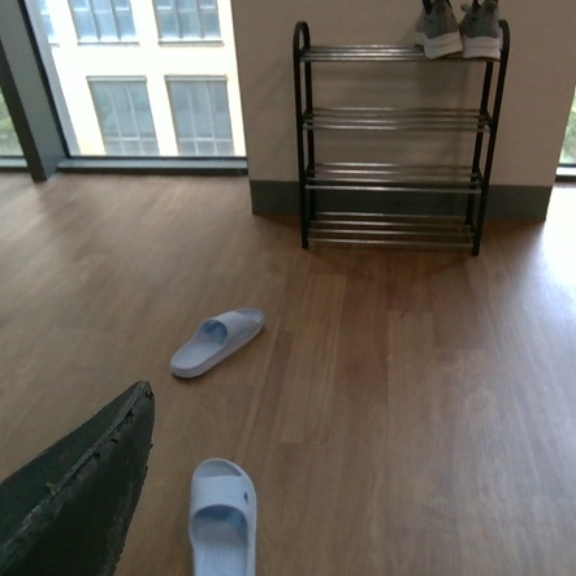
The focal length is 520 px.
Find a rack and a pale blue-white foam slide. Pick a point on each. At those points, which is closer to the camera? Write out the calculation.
Rack: pixel (321, 225), depth ~ 155.4 cm
Pale blue-white foam slide: pixel (224, 497), depth ~ 69.4 cm
Comparison: 69.4 < 155.4
Closer: pale blue-white foam slide
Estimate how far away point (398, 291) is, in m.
1.267
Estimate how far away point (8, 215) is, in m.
1.610
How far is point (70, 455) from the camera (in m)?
0.077
